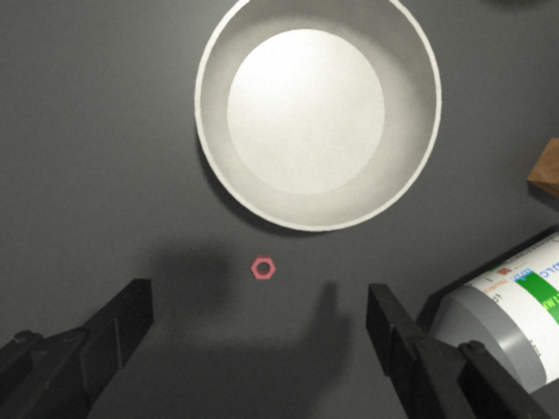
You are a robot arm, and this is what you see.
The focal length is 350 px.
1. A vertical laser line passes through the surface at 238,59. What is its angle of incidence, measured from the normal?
About 55°
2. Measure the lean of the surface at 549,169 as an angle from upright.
About 0°
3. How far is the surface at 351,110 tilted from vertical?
About 90°
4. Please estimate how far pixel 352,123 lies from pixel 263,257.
About 9.3 centimetres
